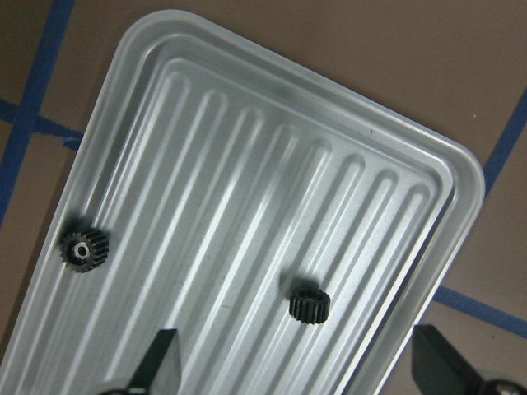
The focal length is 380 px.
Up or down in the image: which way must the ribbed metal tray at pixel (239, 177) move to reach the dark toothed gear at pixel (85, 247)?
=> down
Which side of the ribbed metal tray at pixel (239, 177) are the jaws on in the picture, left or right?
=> right
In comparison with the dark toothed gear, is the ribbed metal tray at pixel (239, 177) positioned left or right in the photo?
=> right
